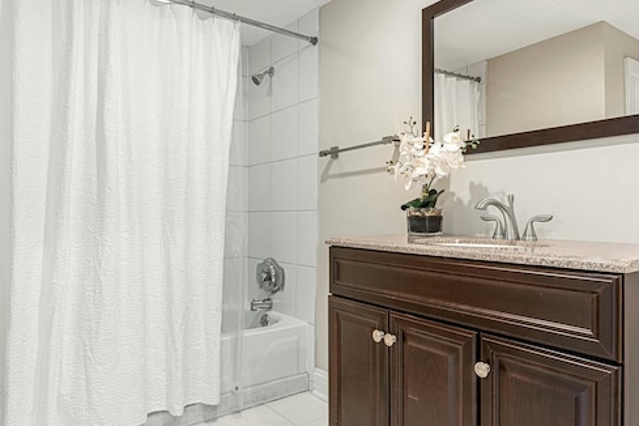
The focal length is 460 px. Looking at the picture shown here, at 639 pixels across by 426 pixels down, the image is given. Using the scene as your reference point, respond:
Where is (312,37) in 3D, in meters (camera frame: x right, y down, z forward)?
(-0.04, -1.05, 2.75)

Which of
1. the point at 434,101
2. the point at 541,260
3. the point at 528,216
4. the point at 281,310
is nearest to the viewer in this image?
the point at 541,260

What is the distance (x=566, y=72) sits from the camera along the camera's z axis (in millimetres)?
1541

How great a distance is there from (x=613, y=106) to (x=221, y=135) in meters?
1.65

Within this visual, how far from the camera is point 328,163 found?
8.64 feet

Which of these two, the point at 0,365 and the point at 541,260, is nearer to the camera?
the point at 541,260

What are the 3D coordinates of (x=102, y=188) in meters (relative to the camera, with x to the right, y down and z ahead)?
(-0.92, -0.10, 1.97)

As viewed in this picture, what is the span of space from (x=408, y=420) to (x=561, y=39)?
1378 mm

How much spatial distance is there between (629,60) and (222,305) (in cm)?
193

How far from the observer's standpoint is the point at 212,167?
2245 millimetres

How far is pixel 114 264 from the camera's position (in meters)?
1.98

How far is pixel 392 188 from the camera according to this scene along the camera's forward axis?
2.21 metres

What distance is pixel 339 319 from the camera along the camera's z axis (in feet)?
5.69

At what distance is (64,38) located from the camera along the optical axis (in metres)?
1.92

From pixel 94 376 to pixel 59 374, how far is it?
13 centimetres

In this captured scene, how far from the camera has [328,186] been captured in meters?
2.63

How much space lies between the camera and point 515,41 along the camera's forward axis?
5.56 feet

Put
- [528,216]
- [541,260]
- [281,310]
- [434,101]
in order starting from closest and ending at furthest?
[541,260], [528,216], [434,101], [281,310]

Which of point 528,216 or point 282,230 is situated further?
point 282,230

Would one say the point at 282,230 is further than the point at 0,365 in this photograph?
Yes

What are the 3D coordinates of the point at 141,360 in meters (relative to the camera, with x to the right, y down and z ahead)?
(-0.80, 0.66, 2.05)

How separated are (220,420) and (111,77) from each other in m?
1.73

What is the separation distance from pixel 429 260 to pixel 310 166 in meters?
1.53
